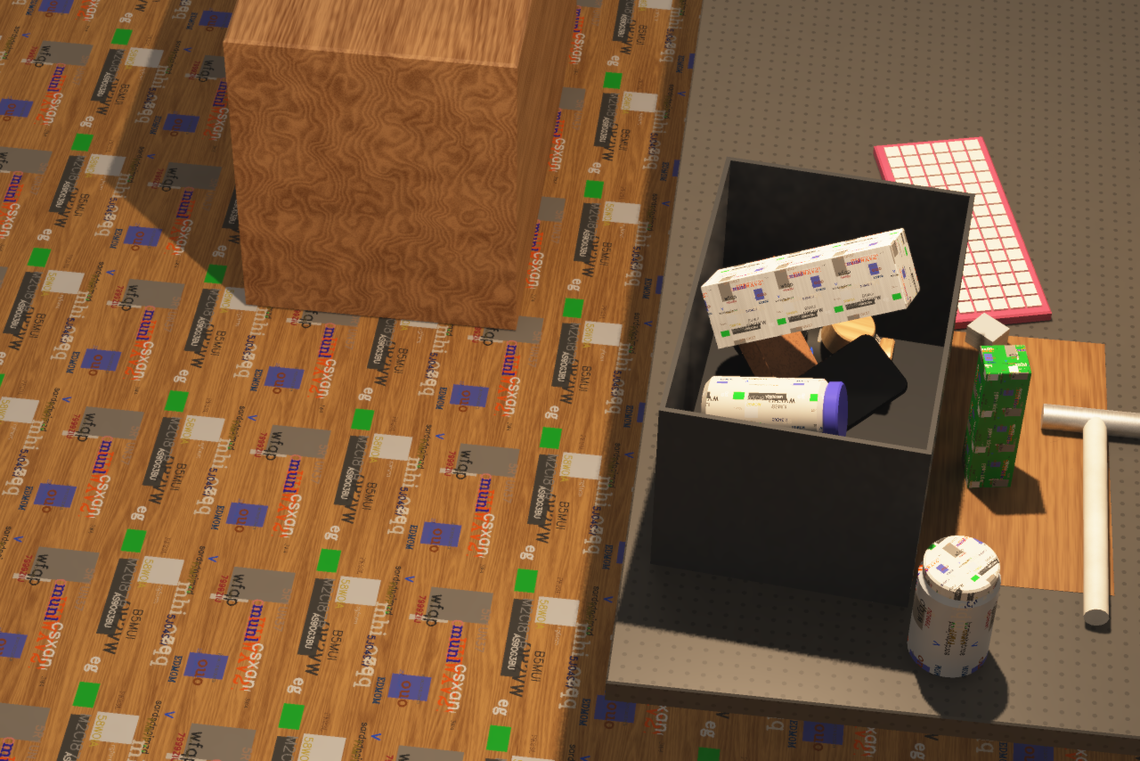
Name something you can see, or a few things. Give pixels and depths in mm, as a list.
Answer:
- block (986, 332): 3060 mm
- jar (954, 606): 2673 mm

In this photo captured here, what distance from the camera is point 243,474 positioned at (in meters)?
3.96

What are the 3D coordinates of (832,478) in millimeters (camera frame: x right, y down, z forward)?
(250, 93, 2709)

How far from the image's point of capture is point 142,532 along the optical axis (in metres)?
3.88

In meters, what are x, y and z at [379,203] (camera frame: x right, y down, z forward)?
(-0.269, -0.251, 4.023)

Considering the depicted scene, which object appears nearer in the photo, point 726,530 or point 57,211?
point 726,530

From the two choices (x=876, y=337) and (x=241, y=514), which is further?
(x=241, y=514)

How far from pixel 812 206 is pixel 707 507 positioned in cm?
38.5

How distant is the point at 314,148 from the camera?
3965 millimetres

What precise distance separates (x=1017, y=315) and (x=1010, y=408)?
270 mm

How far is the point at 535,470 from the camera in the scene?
13.032 feet

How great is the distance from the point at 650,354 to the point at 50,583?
93.3 cm

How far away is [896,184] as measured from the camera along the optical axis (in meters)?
2.93

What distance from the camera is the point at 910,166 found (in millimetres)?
3266

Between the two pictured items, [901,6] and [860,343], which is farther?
[901,6]

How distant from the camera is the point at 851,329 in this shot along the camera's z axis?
2.94 metres

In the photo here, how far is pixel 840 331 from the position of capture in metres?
2.93

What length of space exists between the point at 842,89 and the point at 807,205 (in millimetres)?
451
